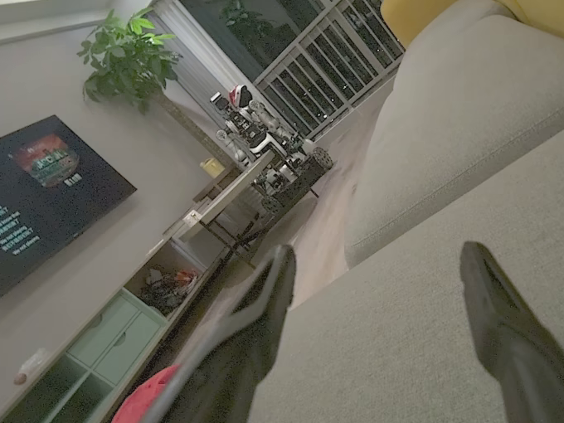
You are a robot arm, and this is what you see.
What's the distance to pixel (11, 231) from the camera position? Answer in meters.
Around 2.603 meters
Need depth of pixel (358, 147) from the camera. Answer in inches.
Around 125.1 inches
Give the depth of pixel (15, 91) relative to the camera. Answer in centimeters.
Around 315.5 centimeters
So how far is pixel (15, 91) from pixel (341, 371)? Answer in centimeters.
Around 345.9 centimeters
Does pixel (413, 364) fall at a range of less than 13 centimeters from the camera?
No
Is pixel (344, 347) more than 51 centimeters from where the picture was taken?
No
